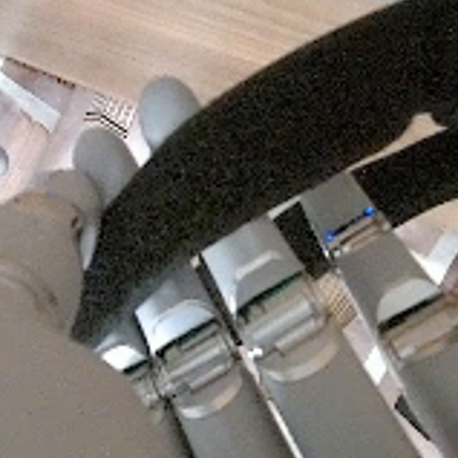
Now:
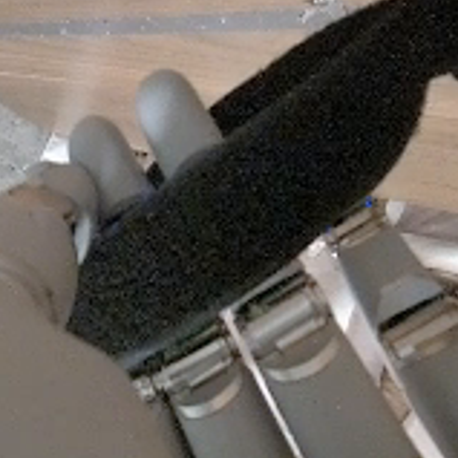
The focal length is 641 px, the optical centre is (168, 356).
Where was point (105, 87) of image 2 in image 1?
[40, 3]
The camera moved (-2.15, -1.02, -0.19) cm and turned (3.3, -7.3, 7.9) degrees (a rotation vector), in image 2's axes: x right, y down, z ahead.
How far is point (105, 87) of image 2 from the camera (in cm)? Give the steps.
Match in image 1: (40, 3)
Lens distortion: small, but non-square pixels can throw off triangulation
Depth by eye ~ 60.4 cm
